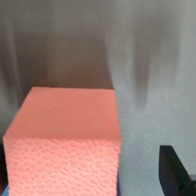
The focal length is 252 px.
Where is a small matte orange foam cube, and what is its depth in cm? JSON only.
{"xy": [64, 156], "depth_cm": 12.2}
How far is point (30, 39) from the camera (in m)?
0.17
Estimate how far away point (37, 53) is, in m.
0.17
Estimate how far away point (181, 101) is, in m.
0.18
